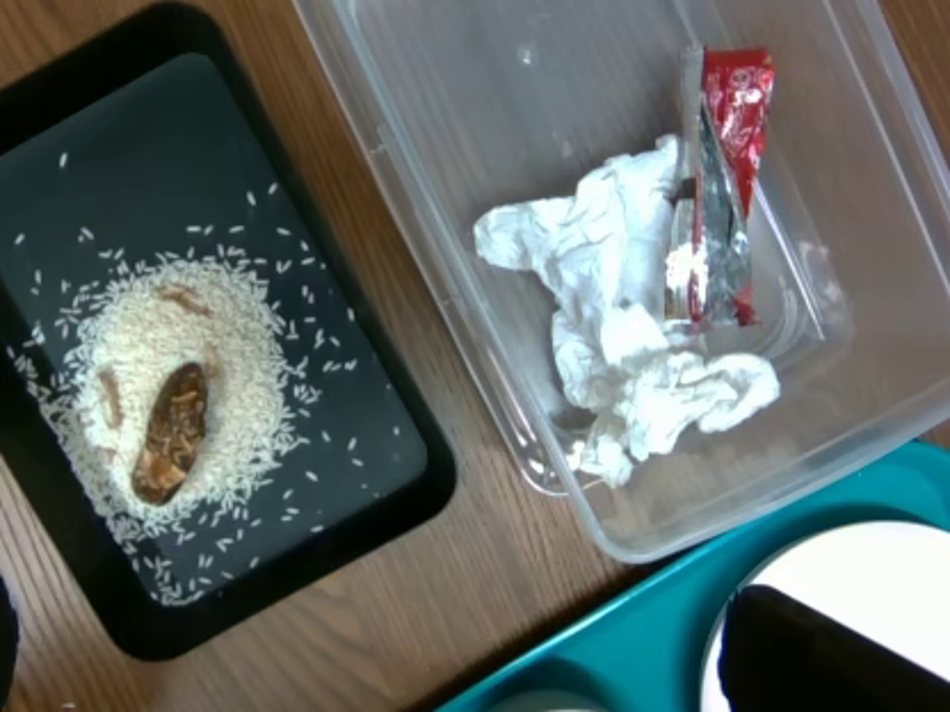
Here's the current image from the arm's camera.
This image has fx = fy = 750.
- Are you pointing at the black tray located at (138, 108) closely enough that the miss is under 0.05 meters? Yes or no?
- no
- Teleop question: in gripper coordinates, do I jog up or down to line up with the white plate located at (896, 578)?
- down
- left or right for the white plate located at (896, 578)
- right
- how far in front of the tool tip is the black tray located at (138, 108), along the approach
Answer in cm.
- 31.3 centimeters
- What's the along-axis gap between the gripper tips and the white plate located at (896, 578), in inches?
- 9.1 inches
